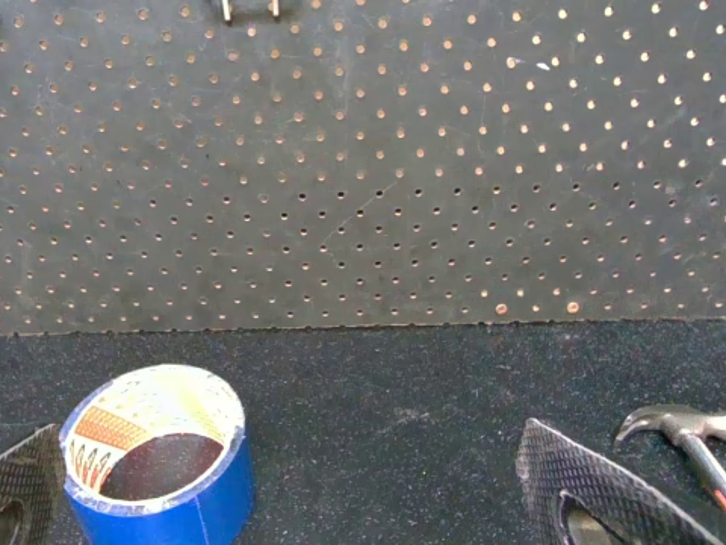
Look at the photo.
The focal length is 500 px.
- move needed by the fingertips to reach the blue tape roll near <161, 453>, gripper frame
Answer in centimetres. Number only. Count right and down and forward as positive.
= (-7.7, +14.9, +12.7)
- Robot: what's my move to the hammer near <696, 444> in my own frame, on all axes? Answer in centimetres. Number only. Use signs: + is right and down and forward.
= (+20.8, +12.3, +11.4)
